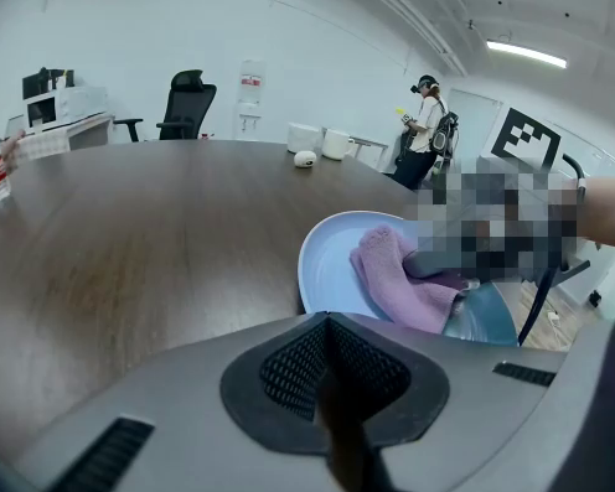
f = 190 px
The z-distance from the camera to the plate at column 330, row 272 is 0.19 metres.
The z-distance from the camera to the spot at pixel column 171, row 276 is 0.16 metres.
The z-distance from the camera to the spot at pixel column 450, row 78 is 2.79 metres.
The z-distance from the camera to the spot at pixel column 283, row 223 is 0.26 metres.
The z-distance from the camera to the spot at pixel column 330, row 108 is 2.31 metres.
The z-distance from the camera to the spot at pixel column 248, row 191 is 0.31 metres.
